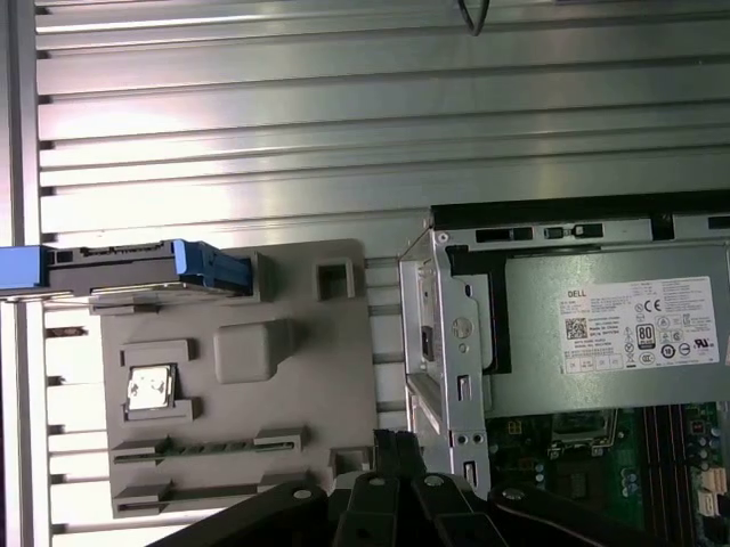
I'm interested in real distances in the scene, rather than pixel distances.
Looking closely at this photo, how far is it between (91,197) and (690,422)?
1.696ft

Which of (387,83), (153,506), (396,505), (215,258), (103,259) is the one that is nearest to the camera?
(396,505)

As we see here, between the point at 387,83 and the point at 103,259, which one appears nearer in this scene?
the point at 103,259

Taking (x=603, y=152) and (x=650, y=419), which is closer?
(x=650, y=419)

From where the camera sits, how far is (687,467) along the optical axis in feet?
1.138

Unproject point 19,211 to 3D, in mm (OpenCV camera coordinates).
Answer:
(-289, -57, 373)

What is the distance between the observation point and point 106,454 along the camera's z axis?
1.194 feet

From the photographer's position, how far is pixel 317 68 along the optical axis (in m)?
0.382

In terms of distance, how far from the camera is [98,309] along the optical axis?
325 millimetres

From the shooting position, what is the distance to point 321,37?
38.4 cm

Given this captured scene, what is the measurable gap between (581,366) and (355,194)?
0.227 meters

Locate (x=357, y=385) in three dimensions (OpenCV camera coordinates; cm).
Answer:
(-0.6, 8.5, 36.3)

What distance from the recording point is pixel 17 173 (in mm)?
374

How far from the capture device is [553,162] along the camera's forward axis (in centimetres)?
38.2

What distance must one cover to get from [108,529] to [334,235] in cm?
30.1

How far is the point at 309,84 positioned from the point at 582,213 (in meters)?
0.264

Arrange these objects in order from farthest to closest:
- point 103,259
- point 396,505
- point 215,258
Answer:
point 215,258 > point 103,259 > point 396,505

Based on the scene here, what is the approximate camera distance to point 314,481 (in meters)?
0.358

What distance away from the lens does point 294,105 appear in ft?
1.249

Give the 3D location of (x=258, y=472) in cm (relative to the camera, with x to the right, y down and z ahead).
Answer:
(-8.5, 15.3, 35.6)

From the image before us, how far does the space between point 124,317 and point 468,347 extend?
0.944 feet

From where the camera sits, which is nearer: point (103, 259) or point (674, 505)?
point (103, 259)

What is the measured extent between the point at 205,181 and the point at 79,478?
0.264 meters
